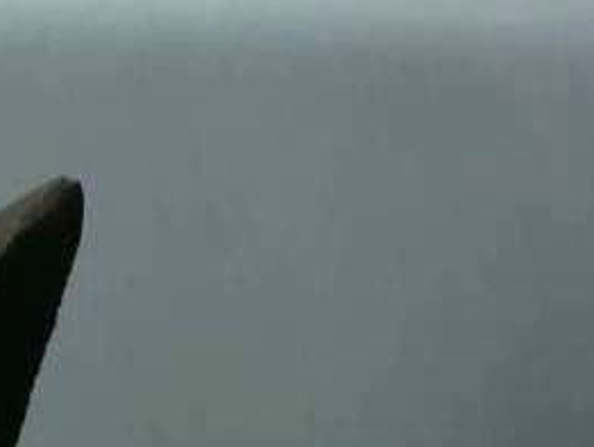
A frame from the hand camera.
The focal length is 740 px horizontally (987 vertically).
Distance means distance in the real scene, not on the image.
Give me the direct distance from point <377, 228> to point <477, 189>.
90 mm.
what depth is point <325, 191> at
575 mm.
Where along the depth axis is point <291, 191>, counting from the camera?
569 mm.
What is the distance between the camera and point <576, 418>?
662 mm.
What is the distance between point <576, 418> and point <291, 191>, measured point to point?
315 mm.
